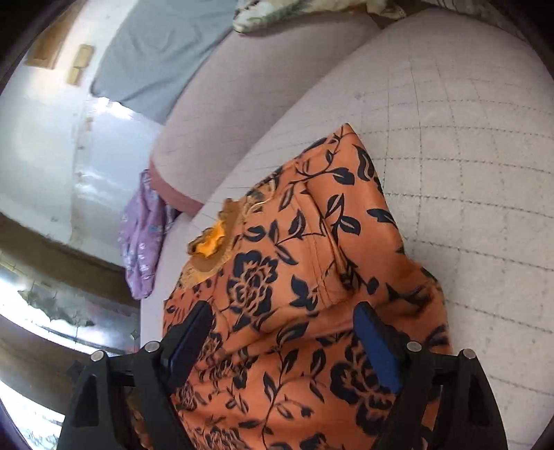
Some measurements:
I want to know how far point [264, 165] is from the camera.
34.5 centimeters
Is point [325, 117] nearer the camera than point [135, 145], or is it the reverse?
Point [325, 117]
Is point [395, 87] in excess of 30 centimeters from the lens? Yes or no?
No
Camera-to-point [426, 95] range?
14.0 centimeters
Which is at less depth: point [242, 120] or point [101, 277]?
Point [242, 120]
